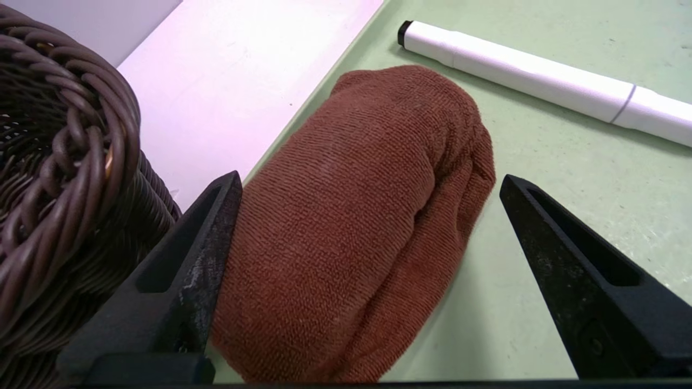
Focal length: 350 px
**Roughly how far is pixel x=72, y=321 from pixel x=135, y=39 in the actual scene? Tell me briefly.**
Somewhere around 0.226 m.

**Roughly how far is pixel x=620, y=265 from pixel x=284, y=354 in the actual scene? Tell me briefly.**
Somewhere around 0.088 m.

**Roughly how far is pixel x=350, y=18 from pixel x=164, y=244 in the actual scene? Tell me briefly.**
Somewhere around 0.201 m.

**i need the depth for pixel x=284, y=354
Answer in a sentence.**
I'd say 0.098 m.

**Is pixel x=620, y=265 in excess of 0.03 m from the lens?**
Yep

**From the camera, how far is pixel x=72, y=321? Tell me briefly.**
About 0.110 m.

